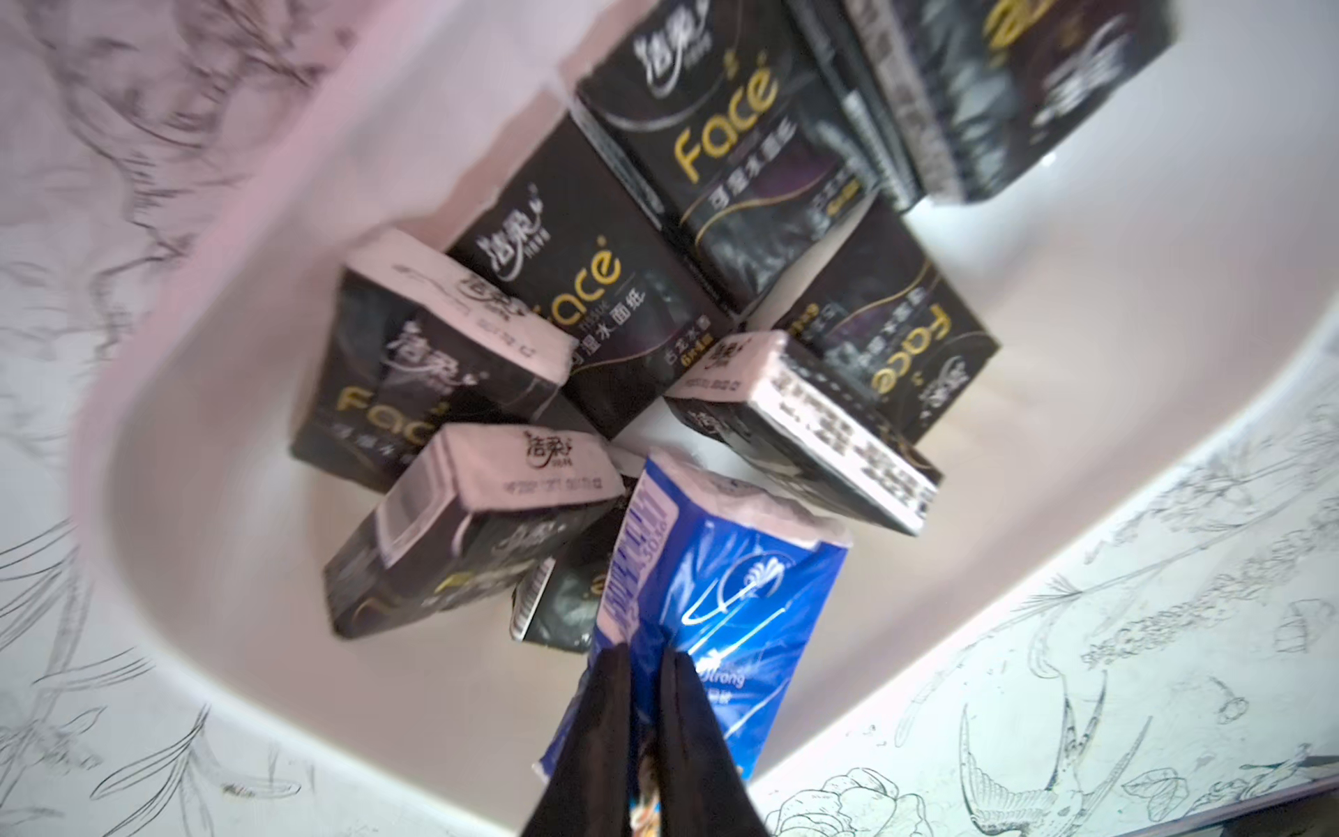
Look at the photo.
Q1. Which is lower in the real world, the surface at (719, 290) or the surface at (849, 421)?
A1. the surface at (719, 290)

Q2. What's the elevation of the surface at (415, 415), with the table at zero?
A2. 1.6 inches

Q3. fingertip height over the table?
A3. 2.9 inches

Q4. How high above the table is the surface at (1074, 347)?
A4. 1.2 inches

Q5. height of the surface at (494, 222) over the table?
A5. 1.0 inches

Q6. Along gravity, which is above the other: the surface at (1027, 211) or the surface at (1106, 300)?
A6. the surface at (1106, 300)

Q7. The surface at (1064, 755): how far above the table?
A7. 0.0 inches

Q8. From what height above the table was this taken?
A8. 5.6 inches

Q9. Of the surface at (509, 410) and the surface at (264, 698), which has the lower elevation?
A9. the surface at (509, 410)

